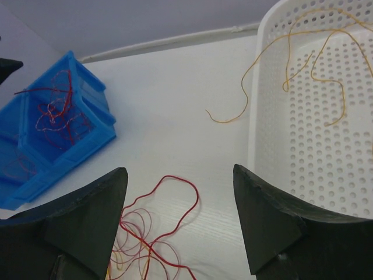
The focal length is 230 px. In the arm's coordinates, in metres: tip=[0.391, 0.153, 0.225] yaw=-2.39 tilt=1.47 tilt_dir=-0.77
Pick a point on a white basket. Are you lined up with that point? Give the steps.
White basket: pixel (262, 117)
Going straight down, the gripper lands at: (252, 231)
Gap right in the picture: about 0.049 m
Gap up in the picture: about 0.120 m
Picture right, in the arm's axes = (cos(yaw), sin(yaw)) = (cos(-2.39), sin(-2.39)) = (-0.731, -0.683)
Picture up, in the arm's axes = (-sin(yaw), cos(yaw)) = (0.683, -0.731)
Move = gap right * picture right + gap up * picture up = 0.049 * (-0.731, -0.683) + 0.120 * (0.683, -0.731) = (0.046, -0.121) m
New position = tip + move = (0.391, 0.153) + (0.046, -0.121) = (0.437, 0.032) m
Distance to move = sqrt(0.046^2 + (-0.121)^2) = 0.129 m
Lined up (within 0.02 m)? 0.129 >= 0.02, so no
